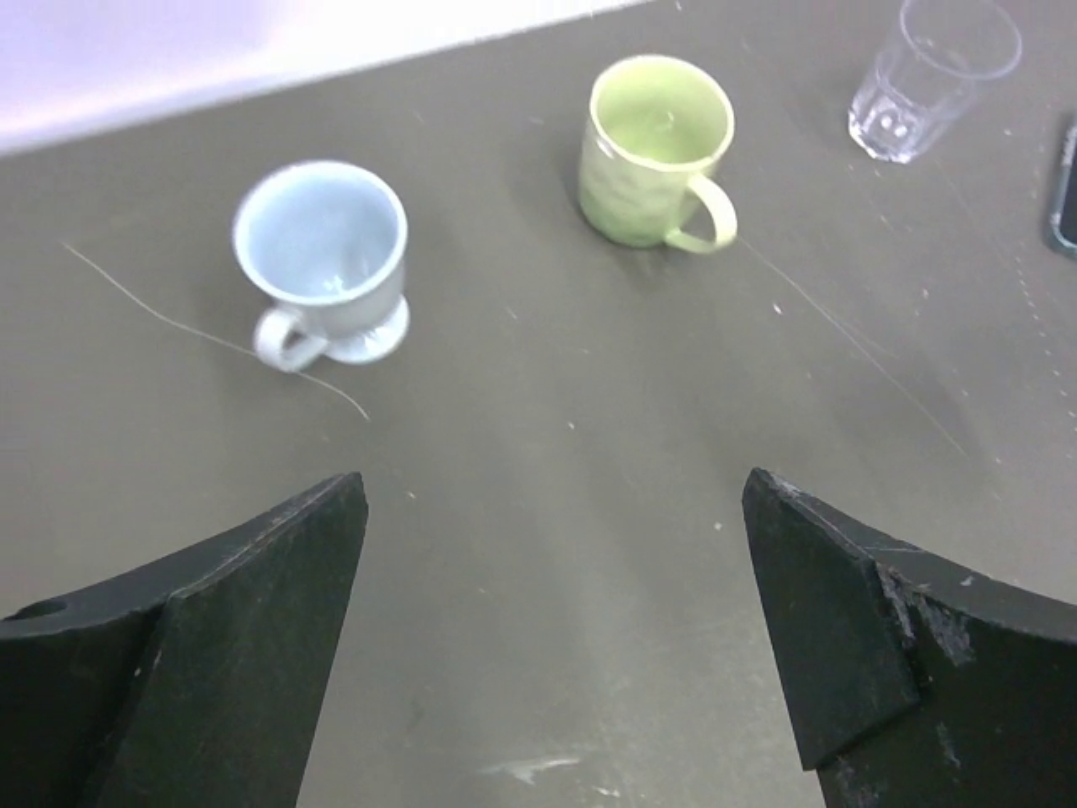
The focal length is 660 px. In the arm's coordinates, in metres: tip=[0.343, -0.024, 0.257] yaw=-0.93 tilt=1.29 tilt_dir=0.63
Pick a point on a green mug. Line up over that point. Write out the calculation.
Green mug: pixel (660, 127)
Where the gripper would land: (531, 614)
Error right in the image ≈ 0.079 m
Error up in the image ≈ 0.305 m
Image right, in the arm's axes = (cos(yaw), sin(yaw)) = (cos(-0.93), sin(-0.93)) = (0.598, -0.802)
Image up, in the arm's axes = (-sin(yaw), cos(yaw)) = (0.802, 0.598)
Move = error right × image right + error up × image up = 0.079 × (0.598, -0.802) + 0.305 × (0.802, 0.598) = (0.292, 0.119) m
Target = tip + move = (0.343, -0.024) + (0.292, 0.119) = (0.635, 0.095) m
Distance to move = √(0.292² + 0.119²) = 0.315 m
Lined up already (within 0.02 m)? 0.315 ≥ 0.02, so no
